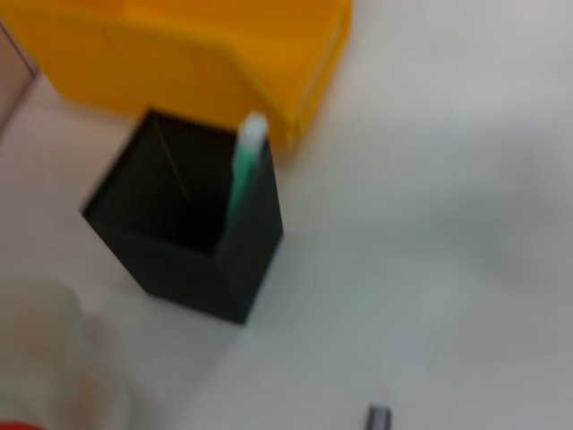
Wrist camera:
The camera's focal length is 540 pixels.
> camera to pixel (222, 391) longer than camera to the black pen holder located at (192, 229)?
no
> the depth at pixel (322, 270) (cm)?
34.7 centimetres
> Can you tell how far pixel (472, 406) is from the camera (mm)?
302 millimetres
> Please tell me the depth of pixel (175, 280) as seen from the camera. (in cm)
30.3 centimetres
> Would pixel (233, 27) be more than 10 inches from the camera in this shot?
yes
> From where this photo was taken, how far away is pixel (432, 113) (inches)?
15.7 inches
